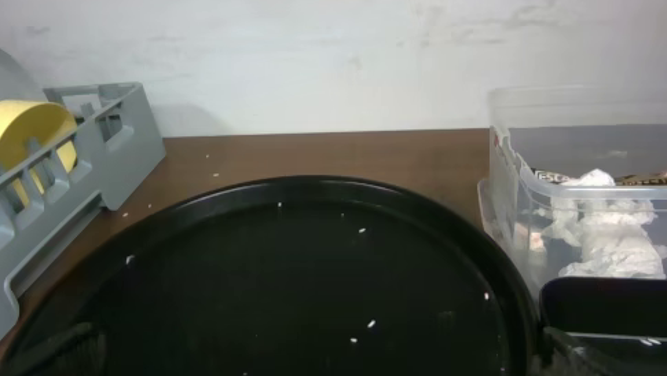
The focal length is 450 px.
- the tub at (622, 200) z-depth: 25.9 cm
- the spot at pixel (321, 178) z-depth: 47.9 cm
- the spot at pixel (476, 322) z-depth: 31.3 cm
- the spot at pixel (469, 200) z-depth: 45.9 cm
